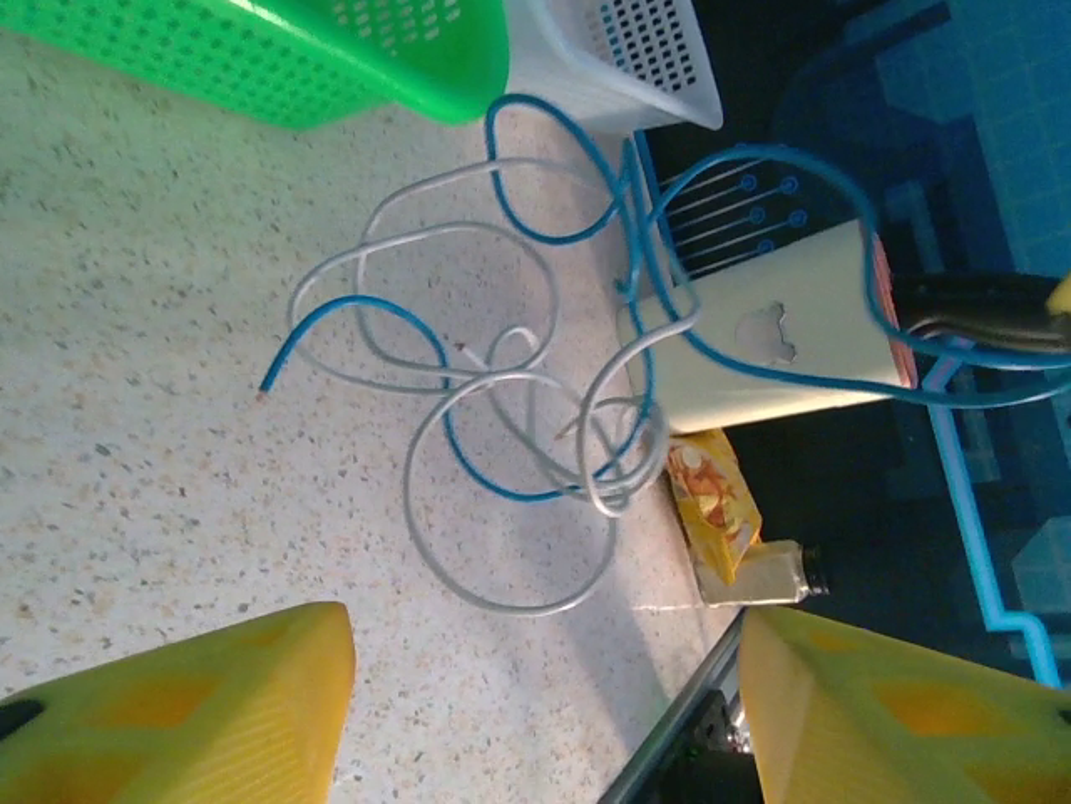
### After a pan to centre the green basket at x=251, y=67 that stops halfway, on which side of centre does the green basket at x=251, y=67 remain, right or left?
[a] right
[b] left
b

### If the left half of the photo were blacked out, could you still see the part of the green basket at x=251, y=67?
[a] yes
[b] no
b

